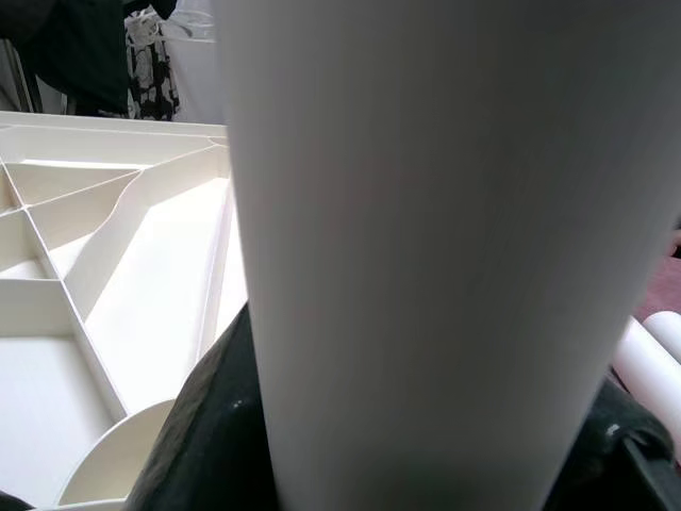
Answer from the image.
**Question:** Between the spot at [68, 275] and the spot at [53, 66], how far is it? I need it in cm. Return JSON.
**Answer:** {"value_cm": 83.1}

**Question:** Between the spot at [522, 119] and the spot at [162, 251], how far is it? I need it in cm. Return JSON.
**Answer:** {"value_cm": 30.0}

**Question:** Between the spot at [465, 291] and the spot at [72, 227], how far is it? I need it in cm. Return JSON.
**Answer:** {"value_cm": 32.1}

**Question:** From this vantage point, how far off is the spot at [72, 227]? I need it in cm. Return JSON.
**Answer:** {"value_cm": 29.5}

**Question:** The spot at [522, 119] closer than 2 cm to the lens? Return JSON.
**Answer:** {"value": false}

